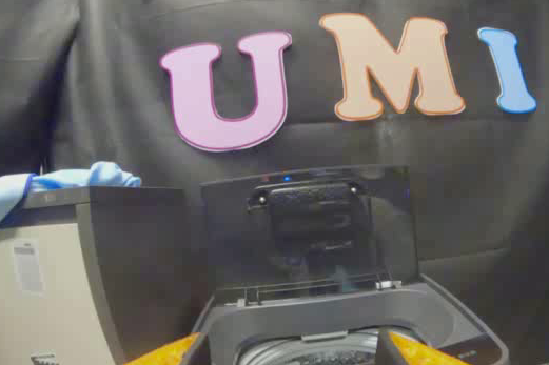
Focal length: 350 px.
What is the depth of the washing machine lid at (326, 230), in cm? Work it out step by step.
Physical size ≈ 34.3 cm
Edges: (208, 243), (413, 221)
Size in the image = √((413 - 208)² + (243 - 221)²) = 206 px
Distance from the camera = focal length · physical size / size in the image = 350 · 34.3 / 206 = 58.3 cm
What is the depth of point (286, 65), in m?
0.72
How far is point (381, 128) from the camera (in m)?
0.73
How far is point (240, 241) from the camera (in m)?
0.55
